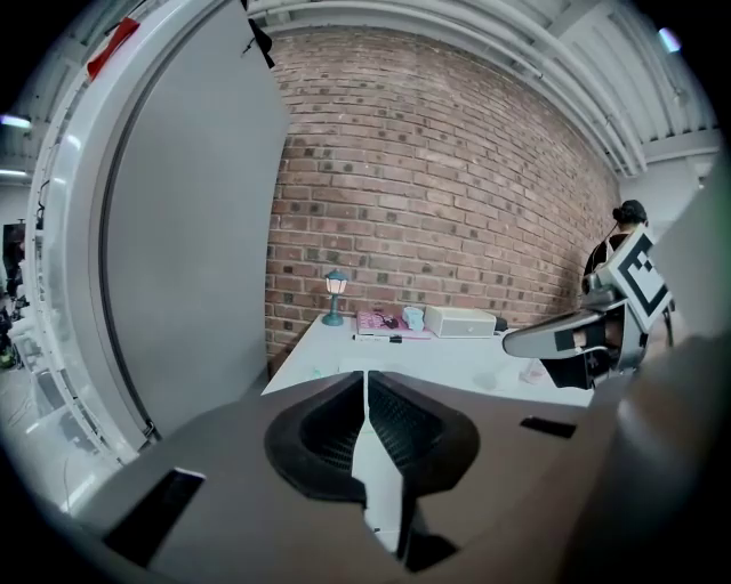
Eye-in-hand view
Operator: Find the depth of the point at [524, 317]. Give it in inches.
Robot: 29.2in
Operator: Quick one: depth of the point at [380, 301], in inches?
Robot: 26.4in
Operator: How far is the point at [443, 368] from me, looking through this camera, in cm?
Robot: 36.9cm
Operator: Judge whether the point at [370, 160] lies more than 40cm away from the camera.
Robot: Yes
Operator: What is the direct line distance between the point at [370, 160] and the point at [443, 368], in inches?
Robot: 29.0in
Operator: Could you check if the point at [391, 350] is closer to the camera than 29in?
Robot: Yes
